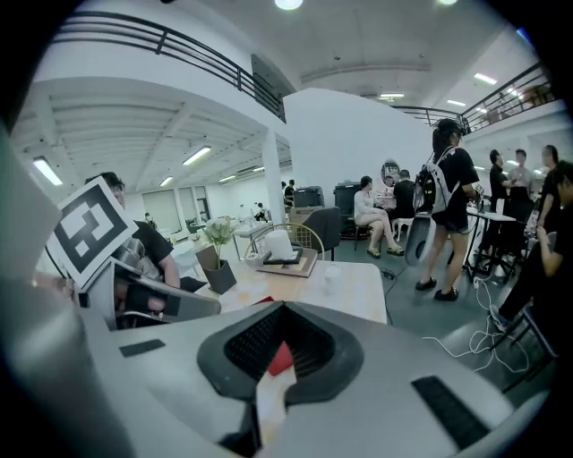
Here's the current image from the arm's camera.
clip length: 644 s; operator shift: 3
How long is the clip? 644 s
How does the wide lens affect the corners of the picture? They are dark and cut off
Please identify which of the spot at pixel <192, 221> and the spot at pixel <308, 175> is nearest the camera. the spot at pixel <308, 175>
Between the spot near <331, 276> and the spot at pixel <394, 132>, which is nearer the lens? the spot near <331, 276>
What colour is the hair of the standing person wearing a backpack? Black
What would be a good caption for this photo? A gripper's view of a busy indoor space with people sitting and standing around tables.
